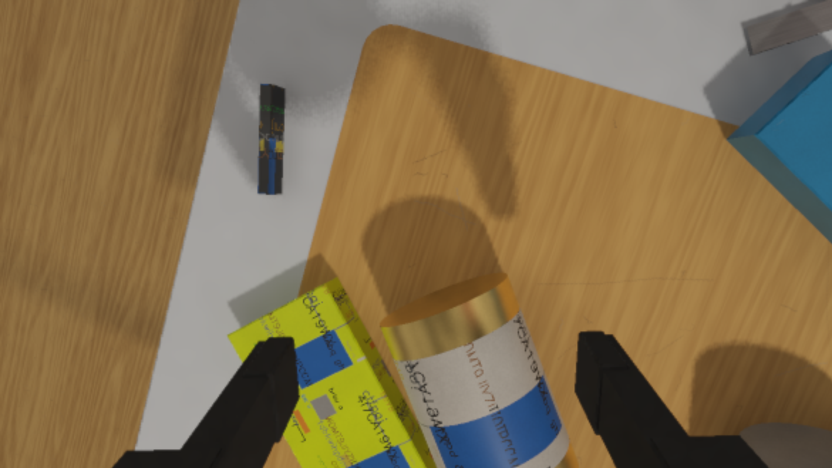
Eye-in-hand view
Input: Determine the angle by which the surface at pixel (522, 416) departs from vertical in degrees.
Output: 53 deg
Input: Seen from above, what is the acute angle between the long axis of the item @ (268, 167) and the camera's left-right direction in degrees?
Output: 86 deg
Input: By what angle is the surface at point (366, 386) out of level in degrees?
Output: 0 deg
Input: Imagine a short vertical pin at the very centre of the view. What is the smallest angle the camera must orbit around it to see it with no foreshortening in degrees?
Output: 77 deg
